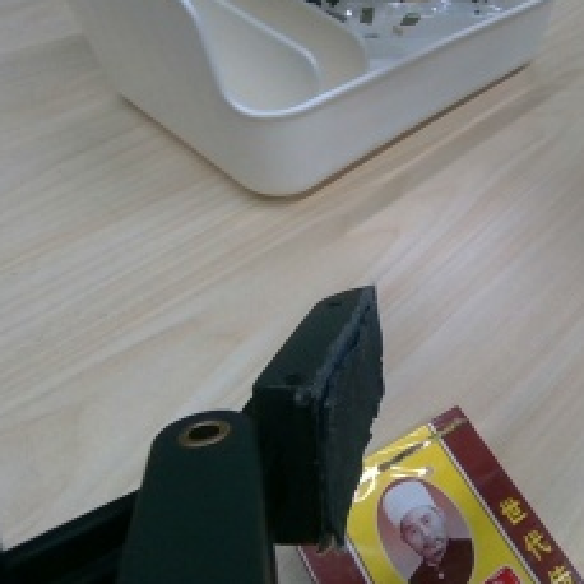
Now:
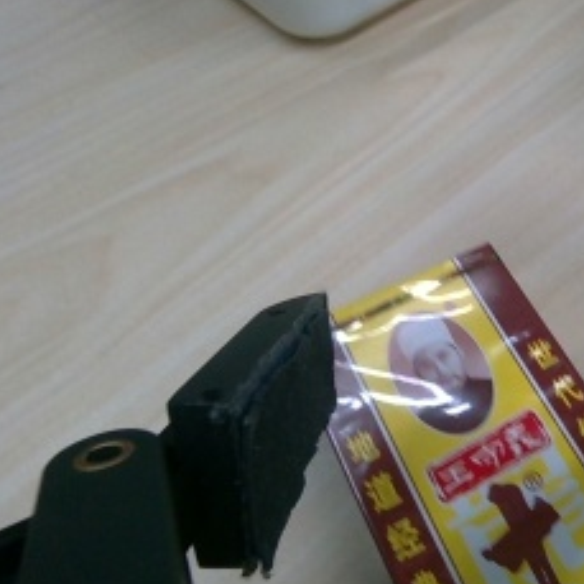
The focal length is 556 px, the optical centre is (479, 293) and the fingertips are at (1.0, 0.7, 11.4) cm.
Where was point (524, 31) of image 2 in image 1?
[466, 189]
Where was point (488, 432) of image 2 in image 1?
out of view
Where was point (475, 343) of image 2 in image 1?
[453, 503]
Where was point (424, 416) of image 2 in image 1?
[412, 580]
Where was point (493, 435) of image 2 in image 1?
out of view
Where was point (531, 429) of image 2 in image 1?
out of view
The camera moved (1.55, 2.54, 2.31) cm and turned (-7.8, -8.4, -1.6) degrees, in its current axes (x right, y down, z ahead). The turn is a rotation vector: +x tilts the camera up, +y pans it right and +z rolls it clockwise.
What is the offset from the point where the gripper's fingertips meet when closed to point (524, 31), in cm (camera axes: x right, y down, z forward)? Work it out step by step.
In image 1: (466, 189)
Lens distortion: small
With the camera's turn undone = (466, 189) rotated by (7.8, 8.4, 1.6) degrees = (553, 108)
Shift in y = 108 - 31 = 77 px
Pixels from centre = 108 - 293 = -185 px
Depth = (focal length * move down - pixels from centre * move ahead) / shift = (556 * 2.54 - (-185) * 2.31) / 77 = (1412.24 - (-427.35)) / 77 = 1839.59 / 77 = 23.9 cm
Right of the camera = (x - centre x) * depth / focal length = (524 - 479) * 23.9 / 556 = 1.9 cm
Down from the camera = (y - centre y) * depth / focal length = (31 - 293) * 23.9 / 556 = -11.3 cm
Offset = (right, down, depth) - fingertips = (1.9, -11.3, 23.9) - (1.0, 0.7, 11.4) = (0.9, -12.0, 12.5) cm
Would the fingertips close on that exact spot? no
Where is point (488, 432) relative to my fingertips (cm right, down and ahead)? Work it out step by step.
In image 1: out of view, so can't triangulate
Depth by eye ≈ 12.7 cm
Right of the camera = (x - centre x) * depth / focal length = (488 - 479) * 12.7 / 556 = 0.2 cm
Down from the camera = (y - centre y) * depth / focal length = (432 - 293) * 12.7 / 556 = 3.2 cm
Offset = (right, down, depth) - fingertips = (0.2, 3.2, 12.7) - (1.0, 0.7, 11.4) = (-0.8, 2.5, 1.3) cm
Would the fingertips close on that exact spot? no
